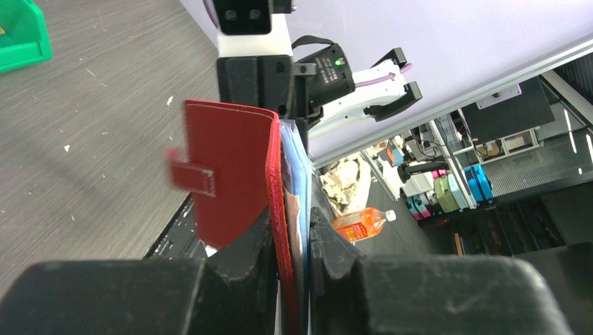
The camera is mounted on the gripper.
### quick q: the surface at x=49, y=48 under 640 millimetres from the cam? Write 1 for yes and 0 for no.
1

### So which is further, the surface at x=551, y=213 or the surface at x=228, y=100?
surface at x=551, y=213

### Tell which is farther away: the surface at x=398, y=160 or the surface at x=93, y=49.
surface at x=398, y=160

### Give me the direct distance from the surface at x=61, y=56 to the surface at x=551, y=213. [mm]
5568

### How far apart are the surface at x=93, y=49 and the surface at x=398, y=160 in real space, point to point? [mm]
1380

### I want to know how far the surface at x=61, y=56 is from the camera. [mm]
484

### How far is the surface at x=49, y=48 from the surface at x=574, y=238? [mm]
5549

### Compute the depth of the surface at x=574, y=238 in camera coordinates. [mm]
4014

